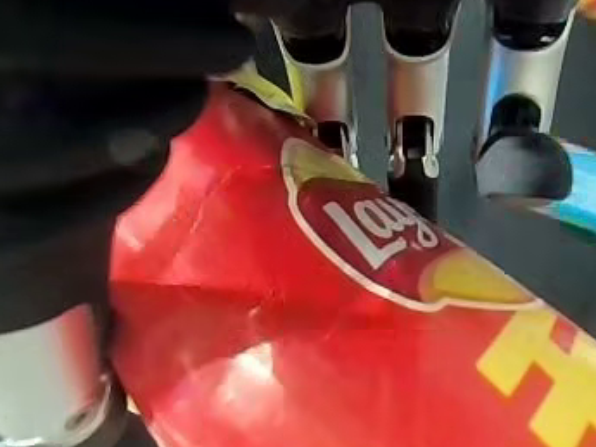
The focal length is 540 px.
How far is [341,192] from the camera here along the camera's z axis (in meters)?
0.12

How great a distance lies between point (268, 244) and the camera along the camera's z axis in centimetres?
10.4

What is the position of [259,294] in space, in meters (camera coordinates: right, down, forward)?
(-0.007, 0.013, 0.099)

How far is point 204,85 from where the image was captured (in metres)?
0.07

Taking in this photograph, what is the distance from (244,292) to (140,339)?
0.069ft

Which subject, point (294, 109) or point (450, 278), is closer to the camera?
point (450, 278)

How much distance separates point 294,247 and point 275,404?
0.03m

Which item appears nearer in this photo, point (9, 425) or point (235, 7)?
point (235, 7)

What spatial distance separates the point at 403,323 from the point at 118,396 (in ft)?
0.18

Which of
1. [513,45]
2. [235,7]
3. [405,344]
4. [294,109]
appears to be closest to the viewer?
[235,7]

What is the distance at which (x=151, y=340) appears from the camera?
102mm

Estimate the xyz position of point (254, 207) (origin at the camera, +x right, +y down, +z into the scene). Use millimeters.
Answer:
(-8, -3, 109)

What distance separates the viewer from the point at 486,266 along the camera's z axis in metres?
0.11

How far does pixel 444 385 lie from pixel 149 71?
0.06 metres

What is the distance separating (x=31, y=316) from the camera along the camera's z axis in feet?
0.26

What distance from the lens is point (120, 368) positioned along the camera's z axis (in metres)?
0.10

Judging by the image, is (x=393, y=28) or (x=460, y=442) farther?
(x=393, y=28)

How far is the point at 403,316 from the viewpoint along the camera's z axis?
0.304 feet

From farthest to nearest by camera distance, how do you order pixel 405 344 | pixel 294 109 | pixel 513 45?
1. pixel 294 109
2. pixel 513 45
3. pixel 405 344

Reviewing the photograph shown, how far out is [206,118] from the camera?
11.6 centimetres

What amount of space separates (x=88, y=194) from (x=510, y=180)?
0.300ft

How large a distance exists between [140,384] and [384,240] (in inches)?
2.05

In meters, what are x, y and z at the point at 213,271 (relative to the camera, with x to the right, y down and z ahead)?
(-0.016, 0.009, 0.104)
